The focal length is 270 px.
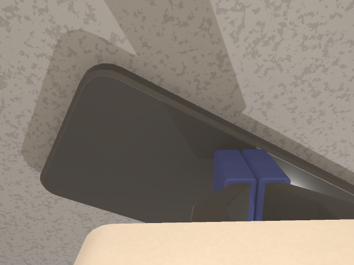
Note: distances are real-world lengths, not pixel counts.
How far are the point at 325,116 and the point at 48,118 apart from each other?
0.119 meters

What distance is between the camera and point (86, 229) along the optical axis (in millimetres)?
169

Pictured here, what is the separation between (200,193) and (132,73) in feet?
0.228

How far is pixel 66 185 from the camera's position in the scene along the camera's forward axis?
13.0cm

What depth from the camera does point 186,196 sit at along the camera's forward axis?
0.450ft

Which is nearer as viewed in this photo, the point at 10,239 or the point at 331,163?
the point at 331,163

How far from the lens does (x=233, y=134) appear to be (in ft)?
0.371

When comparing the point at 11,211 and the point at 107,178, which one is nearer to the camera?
the point at 107,178

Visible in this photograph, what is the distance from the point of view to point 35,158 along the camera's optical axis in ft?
0.424

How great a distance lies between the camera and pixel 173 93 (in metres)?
0.109

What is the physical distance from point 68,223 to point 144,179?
7.0cm

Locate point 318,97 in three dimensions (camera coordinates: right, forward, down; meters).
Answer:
(0.059, 0.112, -0.014)

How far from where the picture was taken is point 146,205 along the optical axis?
0.141 metres

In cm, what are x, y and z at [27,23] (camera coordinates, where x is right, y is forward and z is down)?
(-5.0, 9.0, -3.6)

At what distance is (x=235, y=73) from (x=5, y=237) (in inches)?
6.83

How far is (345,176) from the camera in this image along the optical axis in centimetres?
14.3

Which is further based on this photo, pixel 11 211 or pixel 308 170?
pixel 11 211
